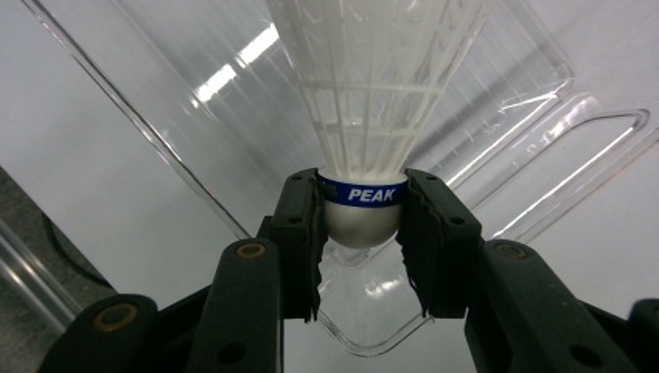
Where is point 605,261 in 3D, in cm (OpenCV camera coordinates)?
(14.8, 4.0, 17.9)

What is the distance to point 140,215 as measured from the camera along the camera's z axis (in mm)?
173

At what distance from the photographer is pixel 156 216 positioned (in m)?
0.173

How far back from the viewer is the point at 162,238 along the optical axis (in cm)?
17.5

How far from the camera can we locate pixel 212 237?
17.5 centimetres

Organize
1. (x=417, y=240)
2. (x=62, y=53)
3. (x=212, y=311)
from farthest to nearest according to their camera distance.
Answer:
(x=62, y=53)
(x=417, y=240)
(x=212, y=311)

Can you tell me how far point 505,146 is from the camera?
17.1 centimetres

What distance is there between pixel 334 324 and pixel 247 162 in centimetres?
9.8

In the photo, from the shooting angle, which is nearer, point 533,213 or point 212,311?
point 212,311

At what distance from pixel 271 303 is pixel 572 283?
0.191 meters

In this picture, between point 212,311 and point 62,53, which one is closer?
point 212,311

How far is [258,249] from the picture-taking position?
71 mm

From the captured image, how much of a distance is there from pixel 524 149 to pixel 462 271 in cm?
12.5

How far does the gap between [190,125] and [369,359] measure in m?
0.156

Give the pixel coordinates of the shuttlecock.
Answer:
(373, 94)

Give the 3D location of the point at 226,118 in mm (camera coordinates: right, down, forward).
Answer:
(-52, -34, 168)

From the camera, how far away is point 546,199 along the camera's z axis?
17.5 cm

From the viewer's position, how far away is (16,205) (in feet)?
2.621
